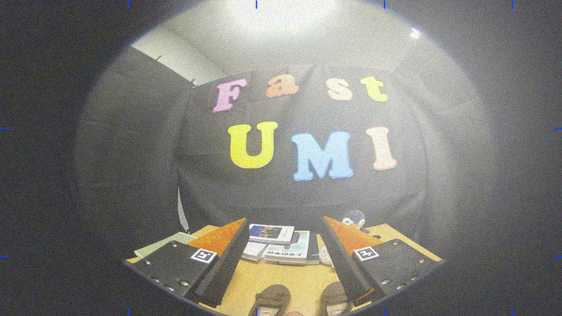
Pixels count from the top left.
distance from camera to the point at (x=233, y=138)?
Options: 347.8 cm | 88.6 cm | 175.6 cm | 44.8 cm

88.6 cm

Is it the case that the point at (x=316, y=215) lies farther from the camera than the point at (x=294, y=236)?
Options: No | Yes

Yes

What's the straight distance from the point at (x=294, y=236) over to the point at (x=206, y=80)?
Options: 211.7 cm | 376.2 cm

211.7 cm

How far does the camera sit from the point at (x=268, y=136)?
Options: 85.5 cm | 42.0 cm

85.5 cm

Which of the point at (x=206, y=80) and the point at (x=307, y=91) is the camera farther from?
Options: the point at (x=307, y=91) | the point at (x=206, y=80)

the point at (x=206, y=80)

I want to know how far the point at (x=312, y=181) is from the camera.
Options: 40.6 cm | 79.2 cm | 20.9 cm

79.2 cm

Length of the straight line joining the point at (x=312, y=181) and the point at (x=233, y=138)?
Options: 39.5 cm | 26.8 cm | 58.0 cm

58.0 cm

